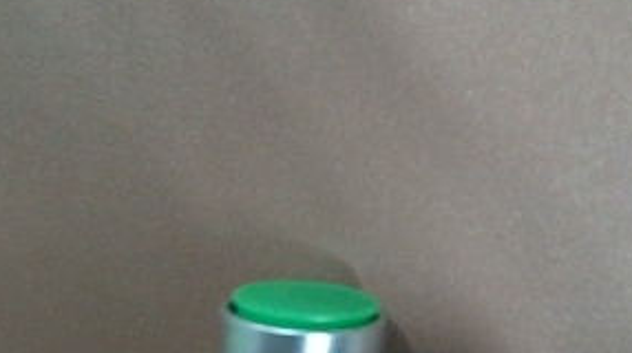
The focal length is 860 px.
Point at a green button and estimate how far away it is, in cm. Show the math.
Position in the image: (279, 303)
Edge pixels: (230, 305), (378, 305)
Size in the image = 378 - 230 = 148 px
Physical size ≈ 2.3 cm
Distance from the camera = focal length × physical size / size in the image = 860 × 2.3 / 148 = 13.4 cm
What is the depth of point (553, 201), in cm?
14.5
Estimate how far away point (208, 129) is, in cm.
14.8
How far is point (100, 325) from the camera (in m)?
0.155
